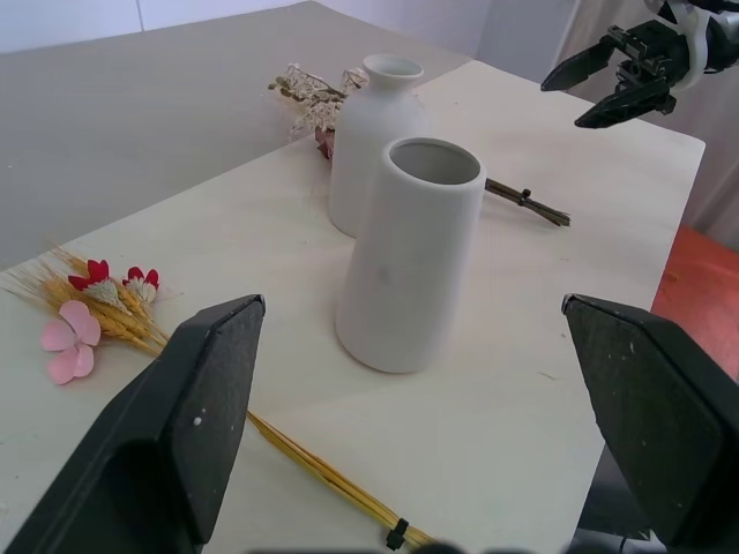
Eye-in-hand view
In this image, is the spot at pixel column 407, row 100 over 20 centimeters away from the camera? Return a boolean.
True
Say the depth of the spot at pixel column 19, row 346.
27.2 centimeters.
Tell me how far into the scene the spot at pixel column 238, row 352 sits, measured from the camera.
8.6 centimeters.
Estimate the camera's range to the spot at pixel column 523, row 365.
31.3 centimeters.
